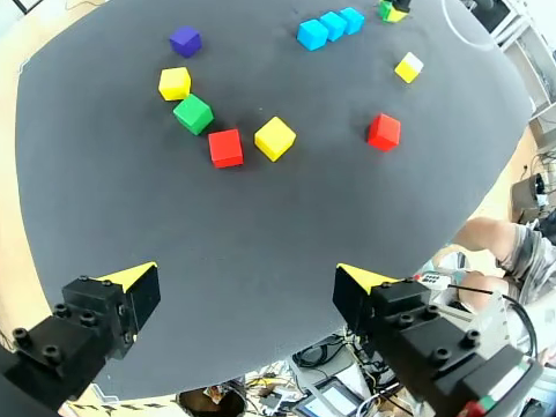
Determine the physical width of the yellow cube @ (274, 138). (Unit: m)
Answer: 0.034
Width of the red cube @ (225, 147) please. (Unit: m)
Answer: 0.030
How much distance separates the camera from the purple cube @ (186, 39), in m?
Answer: 0.276
